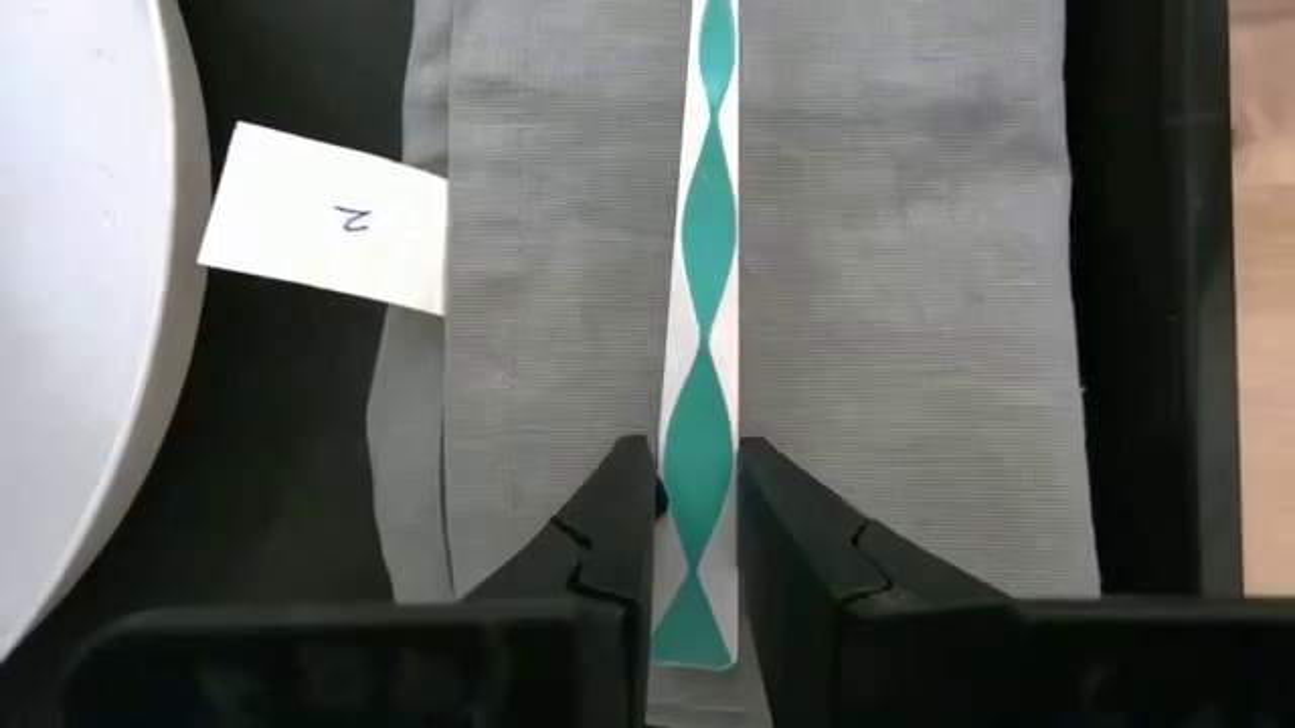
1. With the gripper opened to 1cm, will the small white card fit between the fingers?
nope
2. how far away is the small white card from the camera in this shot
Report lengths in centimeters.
about 11.2cm
